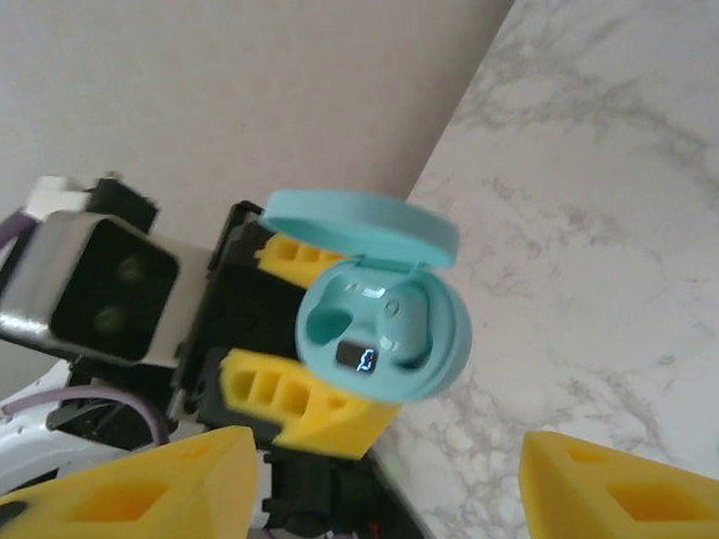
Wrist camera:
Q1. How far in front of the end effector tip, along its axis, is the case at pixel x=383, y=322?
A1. Around 0.048 m forward.

